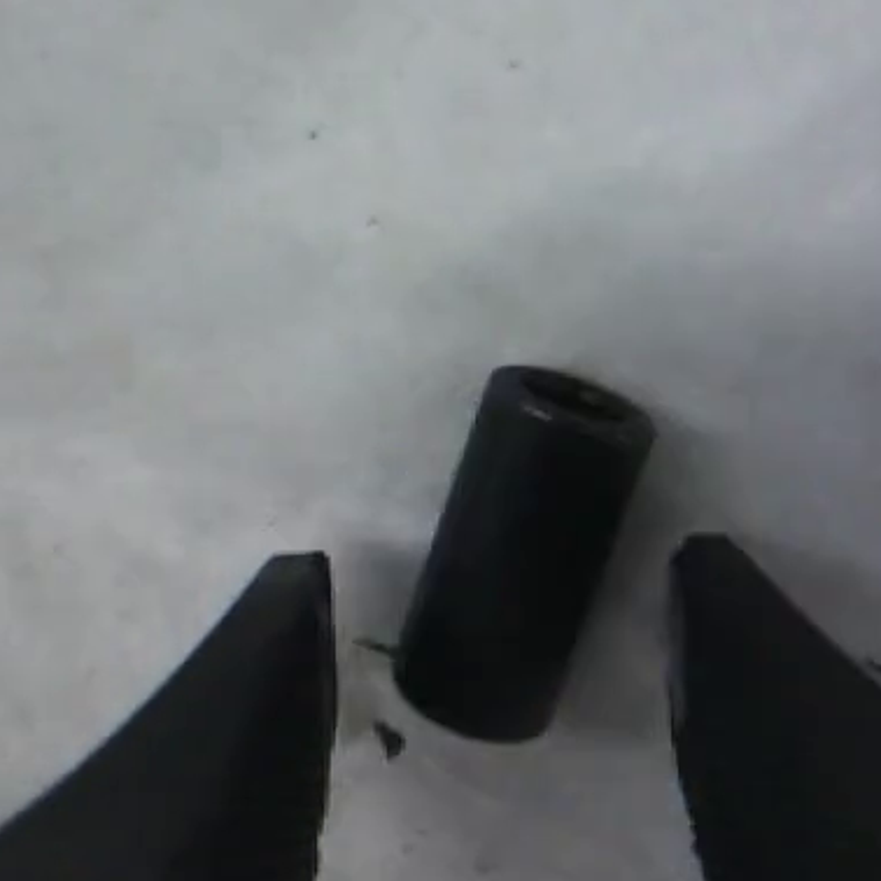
Question: How far should the jaws open to grab the short black cylindrical sleeve?
Answer: 1.8 centimetres.

Question: Before I go further, how long is the short black cylindrical sleeve?
A: 16.5 centimetres
B: 8.0 centimetres
C: 3.8 centimetres
D: 34.2 centimetres
Answer: C

Question: Looking at this photo, what's the depth of the white cloth?
A: 23.5 centimetres
B: 6.7 centimetres
C: 12.5 centimetres
Answer: C

